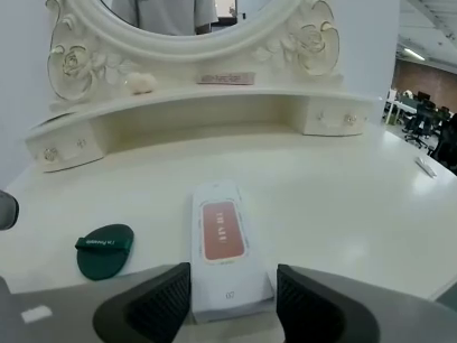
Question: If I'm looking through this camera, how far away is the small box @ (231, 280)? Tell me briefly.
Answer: Seen from the camera, the small box @ (231, 280) lies at a depth of 9.6 cm.

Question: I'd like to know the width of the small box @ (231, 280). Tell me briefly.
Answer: Side to side, the width of the small box @ (231, 280) is about 4.6 cm.

